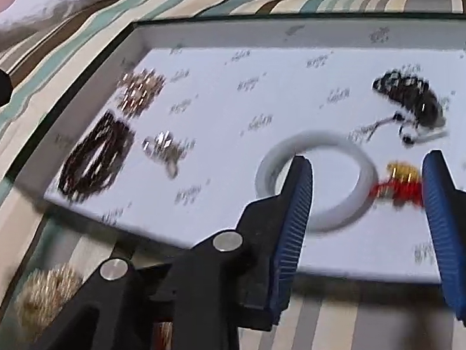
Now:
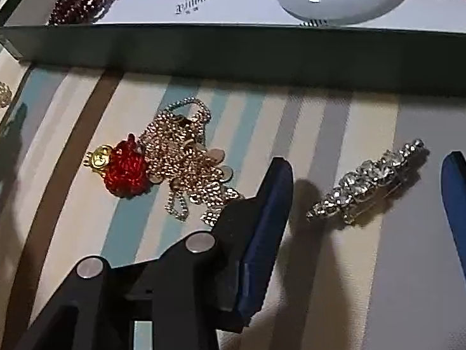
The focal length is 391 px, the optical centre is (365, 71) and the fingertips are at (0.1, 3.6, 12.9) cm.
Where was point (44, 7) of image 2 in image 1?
[52, 161]
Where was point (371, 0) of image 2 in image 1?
[340, 215]
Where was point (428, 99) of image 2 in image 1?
[383, 307]
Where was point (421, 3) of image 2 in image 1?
[382, 215]
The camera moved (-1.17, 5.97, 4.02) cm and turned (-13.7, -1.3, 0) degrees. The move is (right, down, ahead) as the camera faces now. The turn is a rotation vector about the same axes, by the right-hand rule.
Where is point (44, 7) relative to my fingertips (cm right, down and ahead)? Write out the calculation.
Same point in image 1: (52, 161)
Lens distortion: too large to triangulate
Depth ≈ 21.2 cm
Right of the camera ≈ -23.6 cm
Down from the camera ≈ -4.7 cm
From the fingertips = (right, down, depth) - fingertips = (-23.6, -4.7, 21.2) - (0.1, 3.6, 12.9) = (-23.7, -8.3, 8.3) cm
Is that point where the fingertips would close? no
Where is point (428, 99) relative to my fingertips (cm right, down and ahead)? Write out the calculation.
Same point in image 1: (383, 307)
Lens distortion: too large to triangulate
Depth ≈ 14.7 cm
Right of the camera = (x - centre x) × depth / focal length = (428 - 365) × 14.7 / 391 = 2.4 cm
Down from the camera = (y - centre y) × depth / focal length = (99 - 71) × 14.7 / 391 = 1.1 cm
From the fingertips = (right, down, depth) - fingertips = (2.4, 1.1, 14.7) - (0.1, 3.6, 12.9) = (2.3, -2.5, 1.8) cm
Is that point where the fingertips would close? no
